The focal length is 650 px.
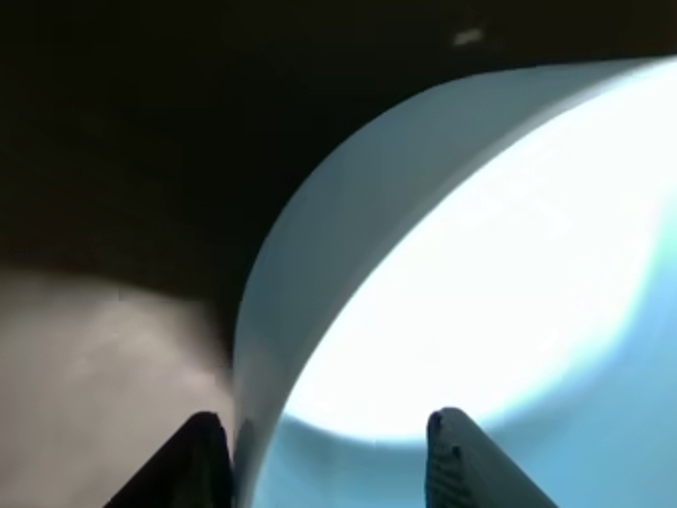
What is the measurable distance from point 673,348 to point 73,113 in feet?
0.422

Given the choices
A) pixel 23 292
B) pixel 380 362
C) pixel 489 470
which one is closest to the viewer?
pixel 489 470

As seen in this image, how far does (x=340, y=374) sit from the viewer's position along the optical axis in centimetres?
12.5

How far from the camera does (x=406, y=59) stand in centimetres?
11.0

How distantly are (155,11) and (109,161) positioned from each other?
0.024 metres

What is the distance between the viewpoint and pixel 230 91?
101 millimetres

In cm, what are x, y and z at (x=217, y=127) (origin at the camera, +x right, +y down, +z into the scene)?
(-1.9, -2.0, 10.3)

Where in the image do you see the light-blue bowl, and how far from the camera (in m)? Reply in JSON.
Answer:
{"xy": [613, 254], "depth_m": 0.137}

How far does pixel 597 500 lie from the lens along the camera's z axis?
0.461ft

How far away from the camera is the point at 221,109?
4.00 inches

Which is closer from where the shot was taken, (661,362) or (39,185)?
(39,185)

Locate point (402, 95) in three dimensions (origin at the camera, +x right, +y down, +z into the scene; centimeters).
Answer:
(1.1, -2.8, 11.2)

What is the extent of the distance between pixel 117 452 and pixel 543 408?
0.294 feet

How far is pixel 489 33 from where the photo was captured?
113mm

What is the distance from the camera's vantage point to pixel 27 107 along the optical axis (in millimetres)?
91

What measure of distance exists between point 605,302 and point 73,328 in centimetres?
10.7

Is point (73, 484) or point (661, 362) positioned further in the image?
point (661, 362)

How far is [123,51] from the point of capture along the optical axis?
0.304ft
